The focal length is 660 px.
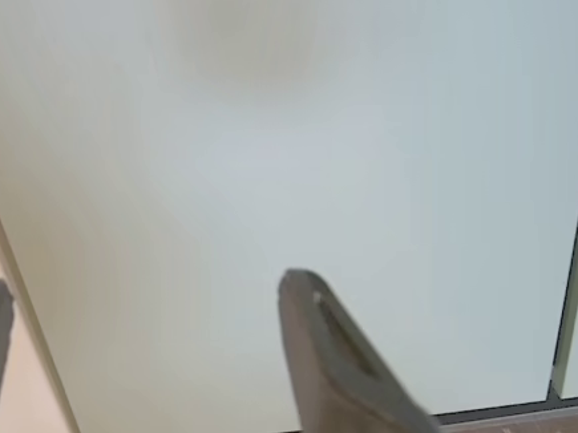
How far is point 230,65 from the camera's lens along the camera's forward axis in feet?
1.312

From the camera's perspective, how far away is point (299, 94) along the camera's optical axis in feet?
1.374

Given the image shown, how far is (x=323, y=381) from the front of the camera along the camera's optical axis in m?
0.086

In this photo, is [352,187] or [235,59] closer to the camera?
[235,59]

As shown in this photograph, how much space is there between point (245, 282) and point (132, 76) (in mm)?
181

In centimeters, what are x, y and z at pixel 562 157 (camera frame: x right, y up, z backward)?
(17.8, 3.9, -47.9)

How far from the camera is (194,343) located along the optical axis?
0.516 metres

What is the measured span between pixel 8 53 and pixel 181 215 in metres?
0.159

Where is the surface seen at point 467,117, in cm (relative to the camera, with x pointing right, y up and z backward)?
(11.1, 6.3, -45.0)

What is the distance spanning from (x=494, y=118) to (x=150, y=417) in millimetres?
360

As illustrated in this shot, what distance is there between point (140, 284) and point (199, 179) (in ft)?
0.326

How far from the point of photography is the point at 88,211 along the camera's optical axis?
43.5cm

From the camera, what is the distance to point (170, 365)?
0.526m

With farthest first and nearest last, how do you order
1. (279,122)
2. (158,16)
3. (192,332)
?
(192,332) → (279,122) → (158,16)

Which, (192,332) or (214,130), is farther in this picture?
(192,332)

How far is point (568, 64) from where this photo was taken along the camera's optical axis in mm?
442

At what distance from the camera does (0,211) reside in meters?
0.422

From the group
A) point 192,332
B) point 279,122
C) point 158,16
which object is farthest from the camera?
point 192,332

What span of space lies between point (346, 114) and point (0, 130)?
8.75 inches

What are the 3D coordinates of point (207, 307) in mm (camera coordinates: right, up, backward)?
(-63, -71, -499)

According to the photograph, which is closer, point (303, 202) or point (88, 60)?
point (88, 60)

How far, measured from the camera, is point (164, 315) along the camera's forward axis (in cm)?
49.6

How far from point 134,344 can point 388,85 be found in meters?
0.271
